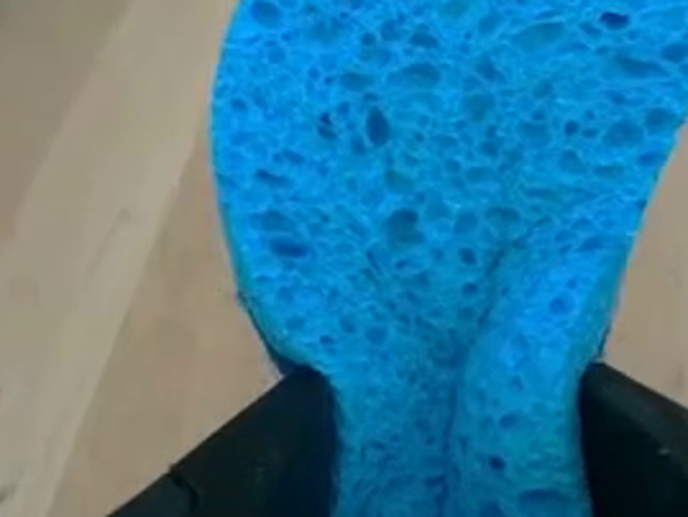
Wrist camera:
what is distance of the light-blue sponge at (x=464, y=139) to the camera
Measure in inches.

4.1

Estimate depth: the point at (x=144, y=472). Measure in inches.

8.8

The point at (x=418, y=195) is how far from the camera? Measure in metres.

0.104

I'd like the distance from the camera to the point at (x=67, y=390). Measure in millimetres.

236

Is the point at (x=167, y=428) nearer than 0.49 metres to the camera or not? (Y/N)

Y.

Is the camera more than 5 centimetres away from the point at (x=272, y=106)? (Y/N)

Y.

